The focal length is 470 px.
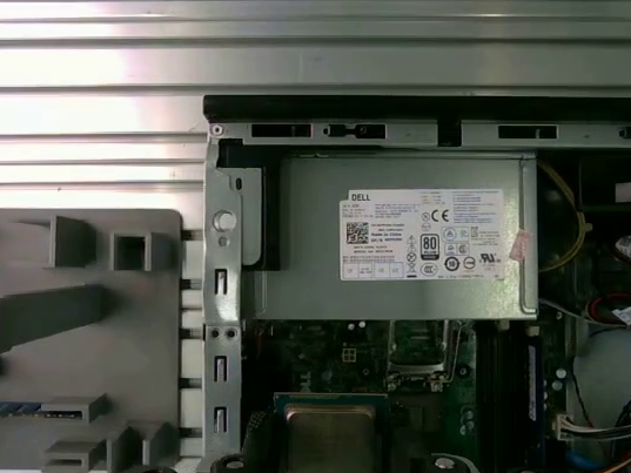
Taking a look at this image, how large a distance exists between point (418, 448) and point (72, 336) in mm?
326

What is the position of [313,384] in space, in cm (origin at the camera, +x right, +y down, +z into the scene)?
(-0.2, 11.4, 35.4)

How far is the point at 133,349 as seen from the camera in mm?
363

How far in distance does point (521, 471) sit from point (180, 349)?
306 millimetres

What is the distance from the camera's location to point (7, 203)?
37.3 centimetres

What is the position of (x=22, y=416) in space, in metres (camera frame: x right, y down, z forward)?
(-0.218, 0.134, 0.335)

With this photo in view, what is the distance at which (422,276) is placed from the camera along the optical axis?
219mm

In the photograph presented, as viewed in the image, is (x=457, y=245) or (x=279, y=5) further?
(x=279, y=5)

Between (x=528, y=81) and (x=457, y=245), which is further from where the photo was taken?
(x=528, y=81)

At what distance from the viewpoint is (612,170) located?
8.94 inches

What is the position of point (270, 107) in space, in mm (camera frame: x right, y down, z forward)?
(-20, -57, 207)

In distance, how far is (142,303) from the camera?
0.365m

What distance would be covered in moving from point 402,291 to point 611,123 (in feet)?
0.403

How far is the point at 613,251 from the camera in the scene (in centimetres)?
31.7

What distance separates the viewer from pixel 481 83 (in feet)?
1.268

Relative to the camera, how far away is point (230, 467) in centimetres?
10.6

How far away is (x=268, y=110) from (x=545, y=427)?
30.6cm

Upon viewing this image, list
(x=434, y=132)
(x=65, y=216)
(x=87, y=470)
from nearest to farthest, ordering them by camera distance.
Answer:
1. (x=434, y=132)
2. (x=87, y=470)
3. (x=65, y=216)

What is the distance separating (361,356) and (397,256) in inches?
6.30

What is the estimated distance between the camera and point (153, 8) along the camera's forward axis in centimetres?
38.4

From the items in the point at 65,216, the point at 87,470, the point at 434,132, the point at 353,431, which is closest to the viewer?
the point at 353,431

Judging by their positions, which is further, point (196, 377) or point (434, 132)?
point (196, 377)

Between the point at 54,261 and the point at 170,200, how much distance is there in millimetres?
98
